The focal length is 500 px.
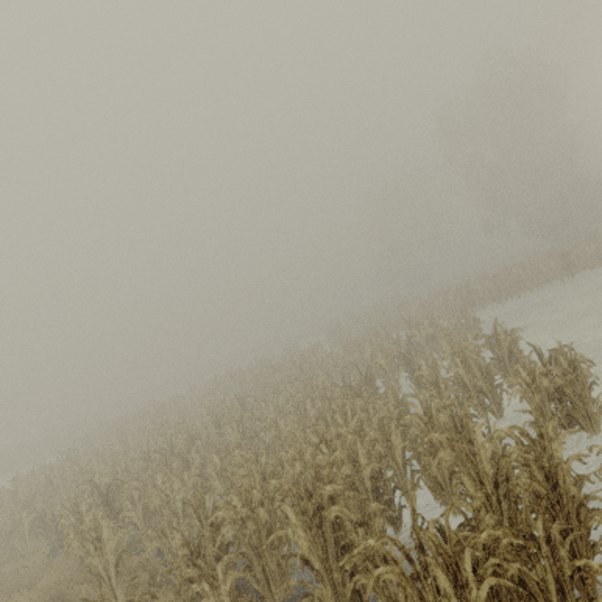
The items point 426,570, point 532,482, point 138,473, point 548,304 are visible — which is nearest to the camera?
point 426,570

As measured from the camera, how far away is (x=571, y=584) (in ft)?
14.7

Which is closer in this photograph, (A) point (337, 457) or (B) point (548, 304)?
(A) point (337, 457)

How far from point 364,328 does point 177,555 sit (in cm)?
2893

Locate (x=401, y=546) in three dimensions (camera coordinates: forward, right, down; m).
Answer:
(4.66, 0.95, 2.24)

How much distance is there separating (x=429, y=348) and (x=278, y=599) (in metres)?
14.0

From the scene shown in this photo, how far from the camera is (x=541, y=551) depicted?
15.4 ft

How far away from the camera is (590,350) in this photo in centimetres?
1382

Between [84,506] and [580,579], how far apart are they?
34.2ft

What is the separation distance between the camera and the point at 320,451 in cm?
977

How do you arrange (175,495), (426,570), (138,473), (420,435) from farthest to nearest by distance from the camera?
(138,473) → (175,495) → (420,435) → (426,570)

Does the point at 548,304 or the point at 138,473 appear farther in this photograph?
the point at 548,304

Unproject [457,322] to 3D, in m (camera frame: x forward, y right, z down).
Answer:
(21.10, 6.89, 0.88)

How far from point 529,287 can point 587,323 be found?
11885 mm

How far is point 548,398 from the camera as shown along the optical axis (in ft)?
28.4

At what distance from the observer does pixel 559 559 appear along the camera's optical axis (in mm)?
4609

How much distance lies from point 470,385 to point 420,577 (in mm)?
7701

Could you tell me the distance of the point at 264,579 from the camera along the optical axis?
7739 millimetres

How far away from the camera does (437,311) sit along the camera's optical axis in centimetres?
3289
